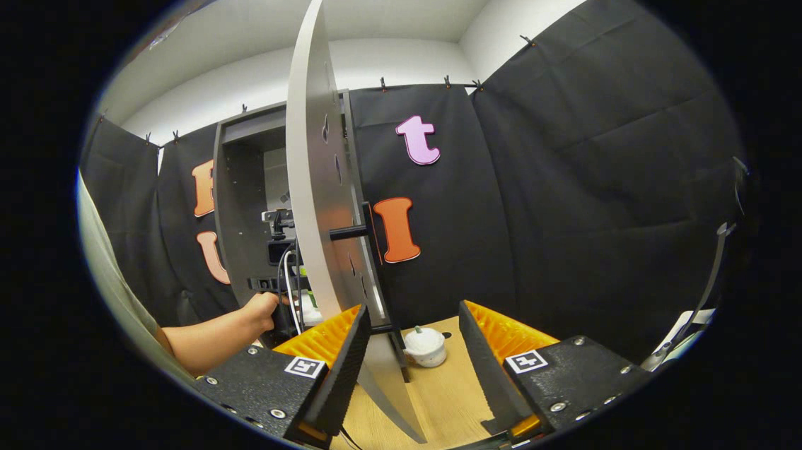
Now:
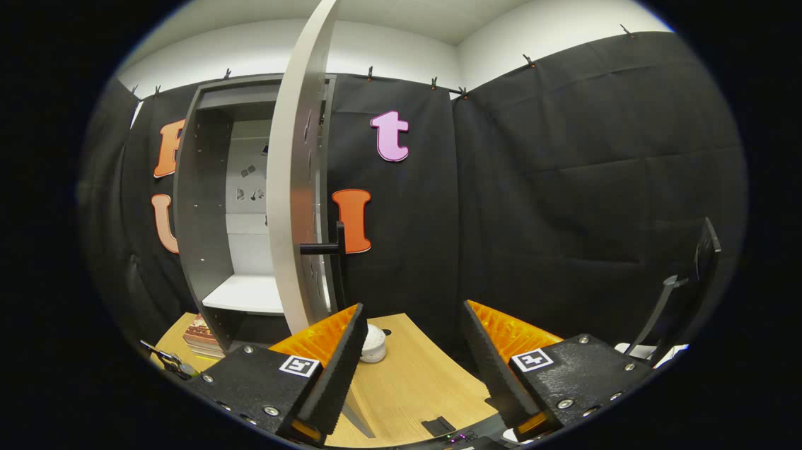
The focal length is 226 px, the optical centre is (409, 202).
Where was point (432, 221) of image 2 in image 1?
[478, 216]
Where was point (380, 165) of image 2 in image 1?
[415, 170]
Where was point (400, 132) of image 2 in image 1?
[427, 134]
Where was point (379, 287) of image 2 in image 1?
[435, 291]
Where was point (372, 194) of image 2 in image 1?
[412, 200]
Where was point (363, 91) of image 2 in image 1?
[381, 102]
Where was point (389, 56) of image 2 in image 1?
[396, 65]
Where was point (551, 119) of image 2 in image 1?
[567, 91]
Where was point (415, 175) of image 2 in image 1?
[451, 174]
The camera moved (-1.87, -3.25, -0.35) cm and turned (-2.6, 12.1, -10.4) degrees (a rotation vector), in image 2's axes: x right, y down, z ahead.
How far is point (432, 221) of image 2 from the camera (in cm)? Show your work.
Match in image 1: (478, 216)
Lens distortion: small
Without the rotation = (478, 216) rotated by (2.6, -12.1, 10.4) degrees = (426, 213)
Disparity in y = 213 - 221 = -8 px, too small to triangulate
Depth ≈ 93.7 cm
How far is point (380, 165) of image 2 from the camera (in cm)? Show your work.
Match in image 1: (415, 170)
Lens distortion: small
Without the rotation = (415, 170) rotated by (2.6, -12.1, 10.4) degrees = (374, 156)
Disparity in y = 156 - 165 = -9 px, too small to triangulate
Depth ≈ 83.6 cm
